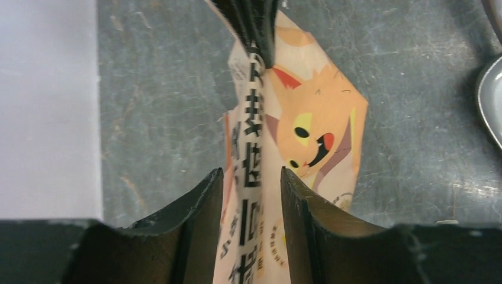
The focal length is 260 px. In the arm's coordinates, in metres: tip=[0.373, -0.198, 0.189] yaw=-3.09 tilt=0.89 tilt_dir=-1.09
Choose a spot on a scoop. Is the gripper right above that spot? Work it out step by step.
Scoop: at (488, 96)
Going straight down, the gripper lands at: (252, 174)
Offset right in the picture ≈ 0.148 m
Offset up in the picture ≈ 0.052 m
Picture right, in the arm's axes = (cos(yaw), sin(yaw)) = (cos(-3.09), sin(-3.09)) = (-0.999, -0.052)
Picture up, in the arm's axes = (-sin(yaw), cos(yaw)) = (0.052, -0.999)
Move = offset right × picture right + offset up × picture up = 0.148 × (-0.999, -0.052) + 0.052 × (0.052, -0.999) = (-0.145, -0.060) m
Target = tip + move = (0.373, -0.198) + (-0.145, -0.060) = (0.228, -0.258) m
Length of the move = √((-0.145)² + (-0.060)²) = 0.157 m
Lined up (within 0.02 m)? 0.157 ≥ 0.02, so no
